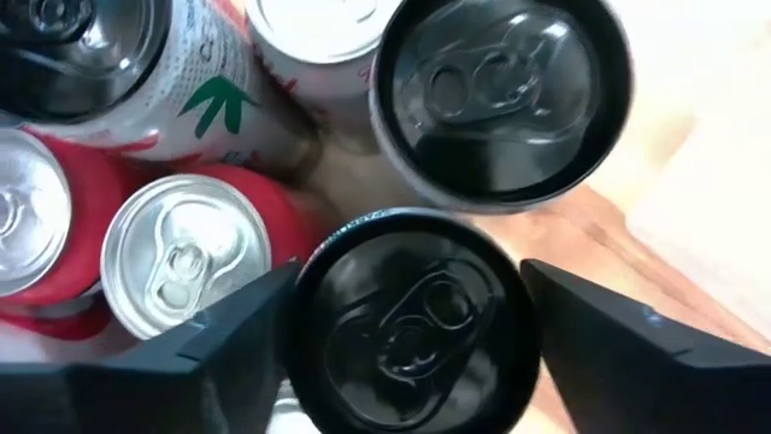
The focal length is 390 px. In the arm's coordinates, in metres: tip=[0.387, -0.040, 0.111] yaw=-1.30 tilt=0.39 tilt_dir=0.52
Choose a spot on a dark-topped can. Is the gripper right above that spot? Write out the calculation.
Dark-topped can: pixel (416, 320)
Going straight down, the gripper lands at: (421, 283)
Gap right in the picture ≈ -0.001 m
Gap up in the picture ≈ -0.005 m
Picture right, in the arm's axes = (cos(yaw), sin(yaw)) = (cos(-1.30), sin(-1.30)) = (0.267, -0.964)
Picture up, in the arm's axes = (-sin(yaw), cos(yaw)) = (0.964, 0.267)
Move = gap right * picture right + gap up * picture up = -0.001 * (0.267, -0.964) + (-0.005) * (0.964, 0.267) = (-0.005, 0.000) m
Goal = tip + move = (0.387, -0.040) + (-0.005, 0.000) = (0.382, -0.040) m
Length of the move = sqrt((-0.005)^2 + 0.000^2) = 0.005 m
Lined up (within 0.02 m)? 0.005 < 0.02, so yes
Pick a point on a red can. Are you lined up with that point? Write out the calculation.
Red can: pixel (181, 253)
Going straight down, the gripper lands at: (421, 283)
Gap right in the picture ≈ -0.078 m
Gap up in the picture ≈ 0.006 m
Picture right, in the arm's axes = (cos(yaw), sin(yaw)) = (cos(-1.30), sin(-1.30)) = (0.267, -0.964)
Picture up, in the arm's axes = (-sin(yaw), cos(yaw)) = (0.964, 0.267)
Move = gap right * picture right + gap up * picture up = -0.078 * (0.267, -0.964) + 0.006 * (0.964, 0.267) = (-0.015, 0.077) m
Goal = tip + move = (0.387, -0.040) + (-0.015, 0.077) = (0.372, 0.037) m
Length of the move = sqrt((-0.015)^2 + 0.077^2) = 0.078 m
Lined up (within 0.02 m)? 0.078 >= 0.02, so no
